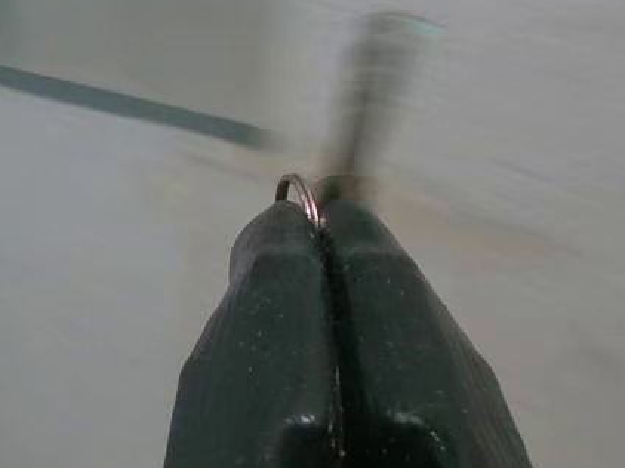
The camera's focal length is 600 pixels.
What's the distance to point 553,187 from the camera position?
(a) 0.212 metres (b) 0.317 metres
(a) 0.212 metres
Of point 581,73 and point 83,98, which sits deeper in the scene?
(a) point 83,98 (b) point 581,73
(a) point 83,98
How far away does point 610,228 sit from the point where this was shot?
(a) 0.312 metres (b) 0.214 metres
(b) 0.214 metres
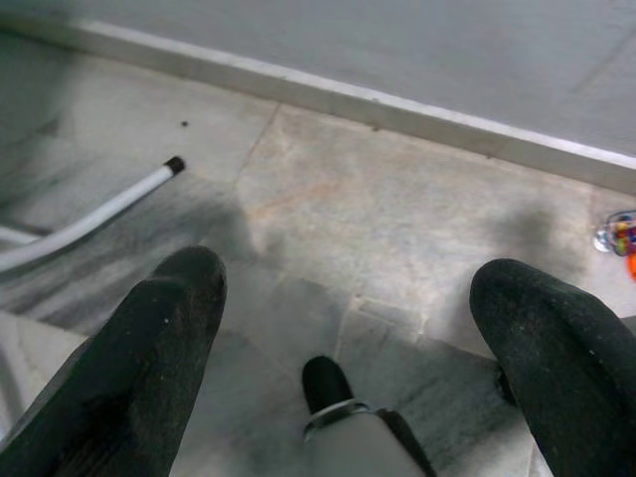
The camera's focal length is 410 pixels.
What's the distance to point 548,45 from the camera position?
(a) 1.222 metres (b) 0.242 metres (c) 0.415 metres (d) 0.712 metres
(c) 0.415 metres
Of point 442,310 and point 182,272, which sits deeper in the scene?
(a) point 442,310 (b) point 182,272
(a) point 442,310
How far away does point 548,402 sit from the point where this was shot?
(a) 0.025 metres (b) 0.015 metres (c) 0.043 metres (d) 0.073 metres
(d) 0.073 metres
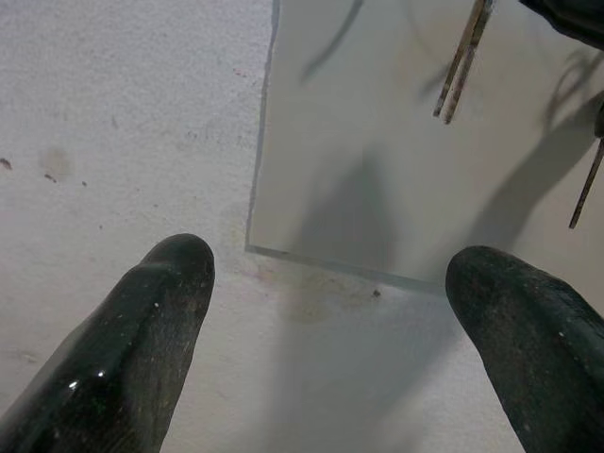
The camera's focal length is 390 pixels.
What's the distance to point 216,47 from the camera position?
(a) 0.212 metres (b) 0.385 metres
(a) 0.212 metres
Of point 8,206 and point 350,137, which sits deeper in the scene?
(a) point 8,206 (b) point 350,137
(a) point 8,206
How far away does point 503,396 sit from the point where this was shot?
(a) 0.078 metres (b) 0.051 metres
(a) 0.078 metres
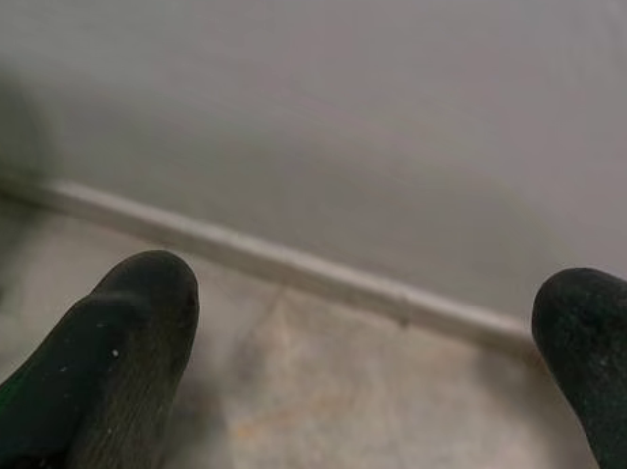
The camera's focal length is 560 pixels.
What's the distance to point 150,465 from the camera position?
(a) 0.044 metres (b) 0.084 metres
(b) 0.084 metres
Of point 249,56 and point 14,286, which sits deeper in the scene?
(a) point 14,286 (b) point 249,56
(a) point 14,286
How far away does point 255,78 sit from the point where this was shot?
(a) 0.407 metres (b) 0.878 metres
(a) 0.407 metres
